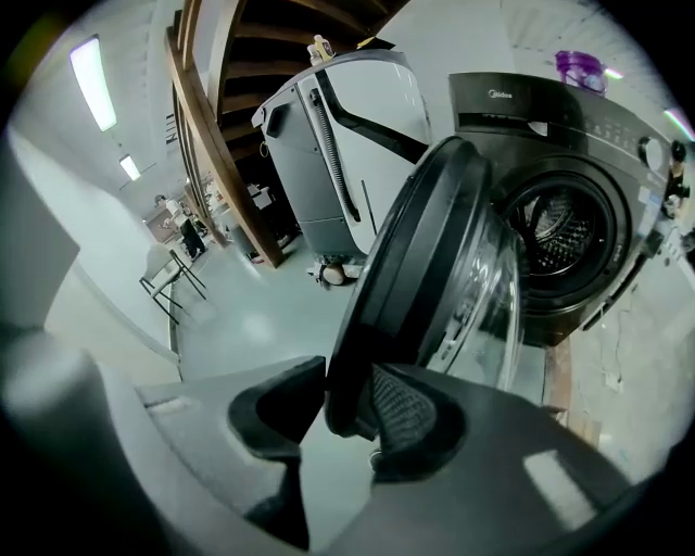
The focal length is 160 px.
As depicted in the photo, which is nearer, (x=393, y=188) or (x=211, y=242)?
(x=393, y=188)

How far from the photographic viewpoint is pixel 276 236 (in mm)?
1576

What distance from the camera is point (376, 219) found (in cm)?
63.5

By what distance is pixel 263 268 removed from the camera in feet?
4.932

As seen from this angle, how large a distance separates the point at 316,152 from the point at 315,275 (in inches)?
27.77

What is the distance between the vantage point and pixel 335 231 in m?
0.751

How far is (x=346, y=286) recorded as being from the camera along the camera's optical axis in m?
1.032

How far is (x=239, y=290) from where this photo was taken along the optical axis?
135.8cm

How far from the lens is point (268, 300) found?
1.144m

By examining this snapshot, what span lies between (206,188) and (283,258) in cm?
104.1

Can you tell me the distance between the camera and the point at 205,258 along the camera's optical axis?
245.9 cm

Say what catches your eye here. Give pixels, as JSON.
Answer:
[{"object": "door", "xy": [408, 272]}, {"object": "washing machine", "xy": [586, 142]}]

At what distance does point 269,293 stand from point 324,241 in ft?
2.223

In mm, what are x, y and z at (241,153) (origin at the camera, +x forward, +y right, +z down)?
(1135, -1010, -1197)

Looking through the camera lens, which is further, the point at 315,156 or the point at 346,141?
the point at 315,156

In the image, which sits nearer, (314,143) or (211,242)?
(314,143)

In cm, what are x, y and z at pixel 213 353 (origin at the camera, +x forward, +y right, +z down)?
(90.1, -95.7, 50.4)

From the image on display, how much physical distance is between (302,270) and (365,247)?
2.308ft
